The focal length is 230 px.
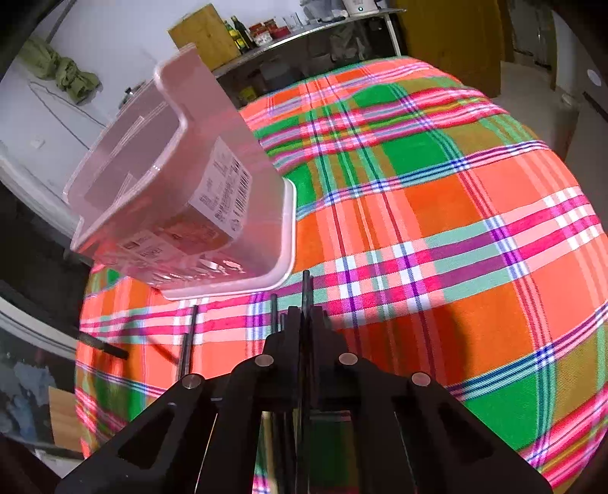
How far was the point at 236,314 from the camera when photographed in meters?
0.155

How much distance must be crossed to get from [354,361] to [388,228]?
0.295 feet

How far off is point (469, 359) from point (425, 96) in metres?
0.233

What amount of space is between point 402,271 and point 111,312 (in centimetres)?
34.8

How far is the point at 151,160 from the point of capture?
4.09 inches

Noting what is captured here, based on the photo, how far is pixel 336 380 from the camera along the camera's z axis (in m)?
0.066

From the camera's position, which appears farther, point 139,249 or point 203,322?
point 203,322

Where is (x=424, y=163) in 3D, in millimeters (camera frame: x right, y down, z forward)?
(89, -67, 145)

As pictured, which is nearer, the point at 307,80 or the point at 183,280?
the point at 183,280

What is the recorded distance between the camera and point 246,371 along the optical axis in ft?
0.221

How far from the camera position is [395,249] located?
12.9cm

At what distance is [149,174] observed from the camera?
0.068m

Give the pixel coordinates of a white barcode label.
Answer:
(224,189)

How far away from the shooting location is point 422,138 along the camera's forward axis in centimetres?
15.4

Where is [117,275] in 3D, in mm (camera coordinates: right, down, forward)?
(-273, 30, 265)

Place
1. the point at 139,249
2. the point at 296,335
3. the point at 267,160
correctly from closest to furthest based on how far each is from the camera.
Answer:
the point at 296,335 < the point at 139,249 < the point at 267,160

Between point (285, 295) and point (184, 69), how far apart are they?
5.63 inches

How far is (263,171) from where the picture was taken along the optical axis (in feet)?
0.489
